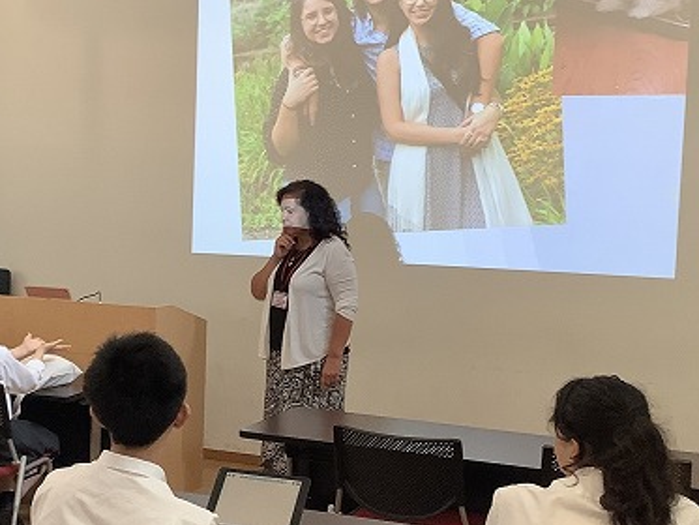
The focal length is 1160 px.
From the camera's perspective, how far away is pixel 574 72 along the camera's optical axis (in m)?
5.81

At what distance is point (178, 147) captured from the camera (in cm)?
665

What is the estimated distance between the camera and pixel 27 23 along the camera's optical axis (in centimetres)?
701

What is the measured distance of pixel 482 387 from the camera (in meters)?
6.00

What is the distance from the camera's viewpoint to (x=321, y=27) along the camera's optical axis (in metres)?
6.30

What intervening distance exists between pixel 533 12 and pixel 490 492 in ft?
9.33

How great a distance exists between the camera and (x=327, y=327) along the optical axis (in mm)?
4956

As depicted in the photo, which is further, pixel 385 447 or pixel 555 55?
pixel 555 55

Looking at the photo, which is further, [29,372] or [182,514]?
[29,372]

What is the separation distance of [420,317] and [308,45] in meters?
1.58

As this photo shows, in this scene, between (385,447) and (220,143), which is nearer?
(385,447)

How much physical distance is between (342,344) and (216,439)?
6.34 ft

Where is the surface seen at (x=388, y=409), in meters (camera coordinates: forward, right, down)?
(6.19, 0.21, 0.78)

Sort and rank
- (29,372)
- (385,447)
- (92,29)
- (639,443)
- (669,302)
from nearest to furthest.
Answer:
(639,443)
(385,447)
(29,372)
(669,302)
(92,29)

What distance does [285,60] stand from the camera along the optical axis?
637 centimetres

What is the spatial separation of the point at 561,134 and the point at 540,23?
0.56m

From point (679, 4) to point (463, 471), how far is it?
296 centimetres

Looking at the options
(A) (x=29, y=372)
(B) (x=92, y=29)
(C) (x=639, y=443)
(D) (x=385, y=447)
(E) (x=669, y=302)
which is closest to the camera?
(C) (x=639, y=443)

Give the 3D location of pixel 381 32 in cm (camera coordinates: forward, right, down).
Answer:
(616, 16, -119)

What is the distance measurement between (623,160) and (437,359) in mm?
1351

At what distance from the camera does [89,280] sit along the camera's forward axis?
6.88m

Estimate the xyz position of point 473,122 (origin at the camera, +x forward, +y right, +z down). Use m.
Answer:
(5.99, 0.62, -0.70)

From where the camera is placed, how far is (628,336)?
18.8ft
